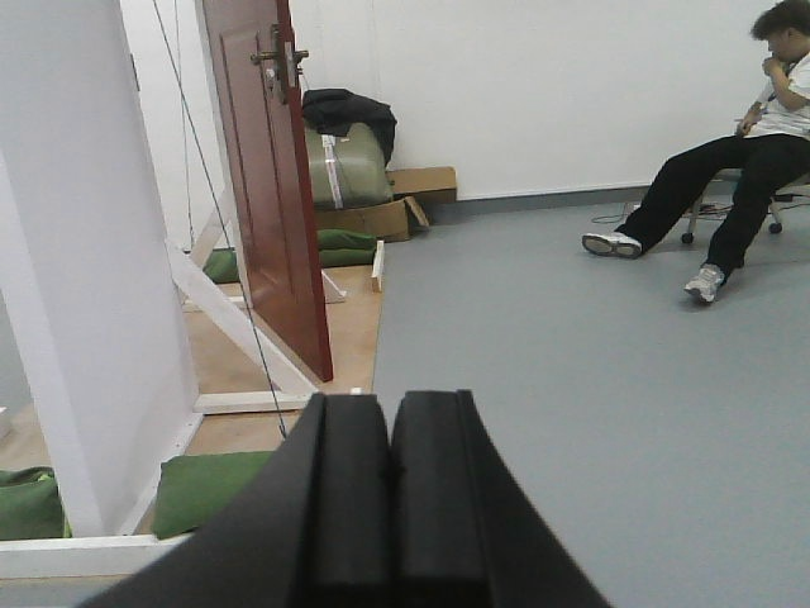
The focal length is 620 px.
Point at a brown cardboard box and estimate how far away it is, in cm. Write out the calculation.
Position in the image: (432, 184)
Edge pixels: (420, 169), (423, 204)
Size in pixels = √((423 - 420)² + (204 - 169)²) = 35 px
Actual size ≈ 22.2 cm
Depth = focal length × actual size / size in pixels = 620 × 22.2 / 35 = 393.3 cm
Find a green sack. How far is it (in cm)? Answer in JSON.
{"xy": [32, 513], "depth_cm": 136.6}
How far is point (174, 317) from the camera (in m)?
1.839
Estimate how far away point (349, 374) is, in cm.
213.6
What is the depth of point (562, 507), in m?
1.438
